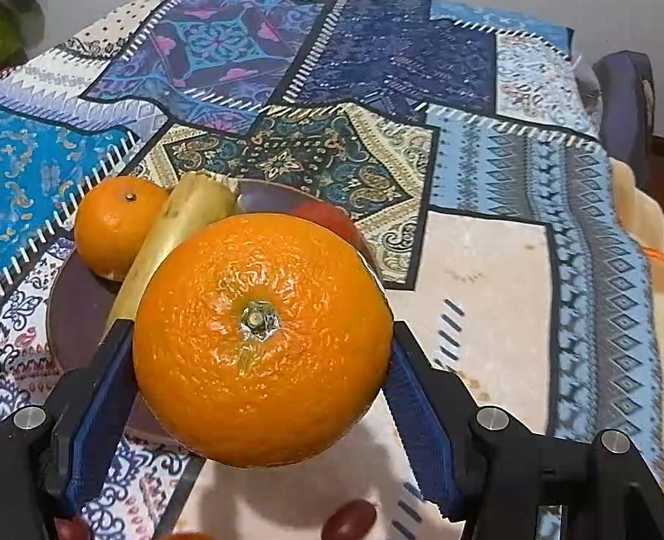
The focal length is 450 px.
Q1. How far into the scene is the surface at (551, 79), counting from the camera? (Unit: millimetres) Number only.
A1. 399

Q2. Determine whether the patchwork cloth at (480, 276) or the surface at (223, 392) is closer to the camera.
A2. surface at (223, 392)

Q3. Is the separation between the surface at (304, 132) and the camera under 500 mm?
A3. Yep.

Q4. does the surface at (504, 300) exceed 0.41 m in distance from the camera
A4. Nope.

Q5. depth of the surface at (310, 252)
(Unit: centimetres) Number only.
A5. 9.9

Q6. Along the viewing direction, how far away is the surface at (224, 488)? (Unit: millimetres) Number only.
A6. 189

